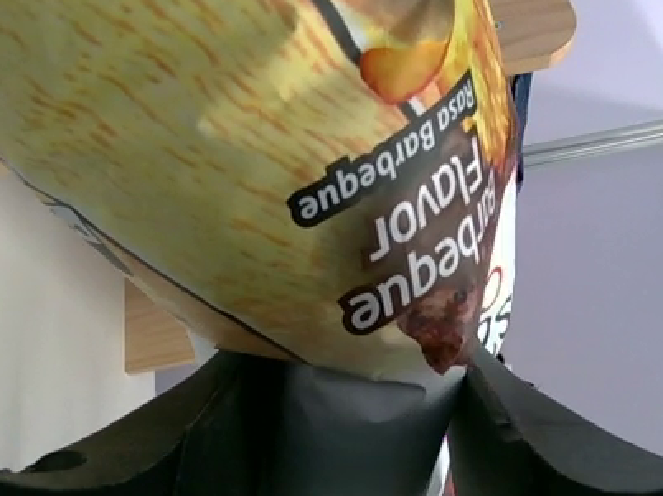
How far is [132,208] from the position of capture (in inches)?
3.70

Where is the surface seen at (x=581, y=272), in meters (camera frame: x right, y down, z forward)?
(0.368, 0.036, 0.925)

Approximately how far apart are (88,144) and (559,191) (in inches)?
38.72

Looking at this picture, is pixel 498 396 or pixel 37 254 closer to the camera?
pixel 498 396

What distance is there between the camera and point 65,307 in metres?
0.653

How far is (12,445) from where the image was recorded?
51.1 centimetres

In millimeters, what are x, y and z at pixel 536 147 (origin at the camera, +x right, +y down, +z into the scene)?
(325, -159, 1004)

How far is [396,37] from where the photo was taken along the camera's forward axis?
0.291 ft

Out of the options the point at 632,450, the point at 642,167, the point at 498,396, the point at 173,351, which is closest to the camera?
the point at 632,450

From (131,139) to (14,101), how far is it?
0.051ft

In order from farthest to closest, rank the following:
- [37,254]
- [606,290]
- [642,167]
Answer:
1. [642,167]
2. [606,290]
3. [37,254]

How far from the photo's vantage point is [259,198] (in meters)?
0.092

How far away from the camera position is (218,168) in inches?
3.48

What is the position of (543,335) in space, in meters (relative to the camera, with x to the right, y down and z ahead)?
(0.300, 0.124, 0.891)

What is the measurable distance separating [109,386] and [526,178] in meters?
0.673

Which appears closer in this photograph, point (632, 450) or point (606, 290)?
point (632, 450)

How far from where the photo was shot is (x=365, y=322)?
105mm

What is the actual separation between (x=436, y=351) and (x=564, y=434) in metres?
0.030

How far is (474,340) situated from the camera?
117 mm

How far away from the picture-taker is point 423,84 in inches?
3.66

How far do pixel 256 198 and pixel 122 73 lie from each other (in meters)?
0.023

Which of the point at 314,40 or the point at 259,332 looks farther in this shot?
the point at 259,332
